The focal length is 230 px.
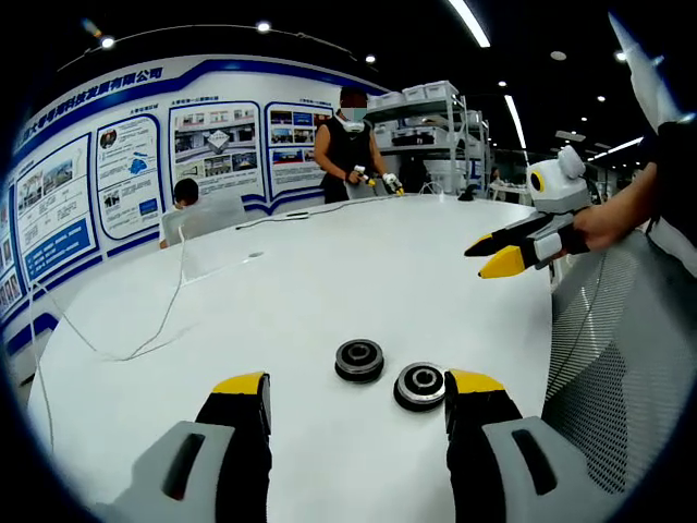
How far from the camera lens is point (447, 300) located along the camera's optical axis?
0.974 ft

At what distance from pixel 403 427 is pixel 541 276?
378 mm

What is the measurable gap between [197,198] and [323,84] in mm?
2177

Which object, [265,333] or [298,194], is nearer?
[265,333]

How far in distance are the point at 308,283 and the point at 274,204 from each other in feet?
7.489

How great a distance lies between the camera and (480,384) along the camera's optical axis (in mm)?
82

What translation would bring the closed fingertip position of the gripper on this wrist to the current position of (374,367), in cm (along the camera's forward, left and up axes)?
(6.5, -1.3, -2.5)

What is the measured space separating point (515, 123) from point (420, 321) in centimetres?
676.4

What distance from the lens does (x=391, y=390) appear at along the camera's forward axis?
17.4 centimetres

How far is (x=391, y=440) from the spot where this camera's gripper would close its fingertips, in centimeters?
7.0

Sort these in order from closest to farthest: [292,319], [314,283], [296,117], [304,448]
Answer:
[304,448], [292,319], [314,283], [296,117]

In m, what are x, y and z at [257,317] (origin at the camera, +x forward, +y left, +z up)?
(0.290, 0.132, -0.068)

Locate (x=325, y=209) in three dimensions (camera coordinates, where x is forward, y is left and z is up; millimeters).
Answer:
(1137, 148, 295)

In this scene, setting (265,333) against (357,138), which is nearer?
(265,333)

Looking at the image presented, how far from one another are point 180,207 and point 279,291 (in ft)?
5.547

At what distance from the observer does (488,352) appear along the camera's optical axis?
19.7 cm

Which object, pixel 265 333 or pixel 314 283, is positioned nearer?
pixel 265 333

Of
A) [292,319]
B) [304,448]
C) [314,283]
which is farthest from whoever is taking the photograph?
[314,283]

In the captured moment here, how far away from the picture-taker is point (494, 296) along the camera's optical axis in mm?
289

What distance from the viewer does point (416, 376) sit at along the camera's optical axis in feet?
0.534

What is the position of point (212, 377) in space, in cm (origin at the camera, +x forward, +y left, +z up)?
(18.5, 14.5, -11.3)

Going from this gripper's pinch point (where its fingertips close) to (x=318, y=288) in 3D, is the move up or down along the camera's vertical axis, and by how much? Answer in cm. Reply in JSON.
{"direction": "up", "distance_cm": 2.6}

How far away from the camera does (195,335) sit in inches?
9.81

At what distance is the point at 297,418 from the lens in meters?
0.151

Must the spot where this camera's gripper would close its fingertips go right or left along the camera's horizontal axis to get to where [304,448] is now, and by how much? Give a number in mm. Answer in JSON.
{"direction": "left", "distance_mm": 39}

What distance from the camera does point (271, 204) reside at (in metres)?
2.354

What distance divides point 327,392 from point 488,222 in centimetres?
80.3
